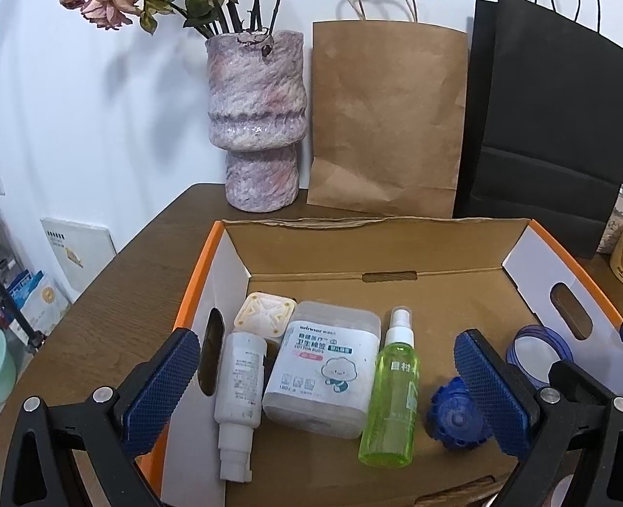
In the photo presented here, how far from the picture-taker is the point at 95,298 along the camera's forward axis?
0.266m

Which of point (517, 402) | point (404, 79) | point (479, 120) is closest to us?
point (517, 402)

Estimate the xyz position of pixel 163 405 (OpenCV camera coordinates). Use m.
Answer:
(-0.046, 0.047, 0.076)

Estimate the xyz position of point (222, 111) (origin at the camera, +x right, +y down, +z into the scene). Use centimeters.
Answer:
(-10.5, -16.3, 31.4)

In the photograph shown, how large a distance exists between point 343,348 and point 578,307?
220 millimetres

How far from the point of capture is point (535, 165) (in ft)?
0.924

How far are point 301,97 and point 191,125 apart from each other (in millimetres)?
232

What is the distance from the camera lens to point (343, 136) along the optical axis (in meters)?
0.373

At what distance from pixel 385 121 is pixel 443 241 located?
16.9 centimetres

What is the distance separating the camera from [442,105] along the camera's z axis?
31.3 cm

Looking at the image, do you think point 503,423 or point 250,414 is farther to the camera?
point 250,414

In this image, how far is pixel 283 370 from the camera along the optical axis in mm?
170

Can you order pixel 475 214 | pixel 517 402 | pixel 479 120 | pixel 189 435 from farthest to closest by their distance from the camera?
pixel 475 214
pixel 479 120
pixel 189 435
pixel 517 402

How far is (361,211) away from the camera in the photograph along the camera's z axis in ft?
1.321

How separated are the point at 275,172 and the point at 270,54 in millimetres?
153

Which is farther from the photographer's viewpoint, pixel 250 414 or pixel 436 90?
pixel 436 90

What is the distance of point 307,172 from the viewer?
1.455 feet

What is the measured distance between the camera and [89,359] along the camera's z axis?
0.676ft

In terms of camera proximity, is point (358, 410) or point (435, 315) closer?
point (358, 410)

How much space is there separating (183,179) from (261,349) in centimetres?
44.5

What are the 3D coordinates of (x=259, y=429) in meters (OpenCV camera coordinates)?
(-0.036, 0.117, 0.175)

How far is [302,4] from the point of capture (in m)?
0.317

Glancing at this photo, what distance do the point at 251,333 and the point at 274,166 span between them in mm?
249
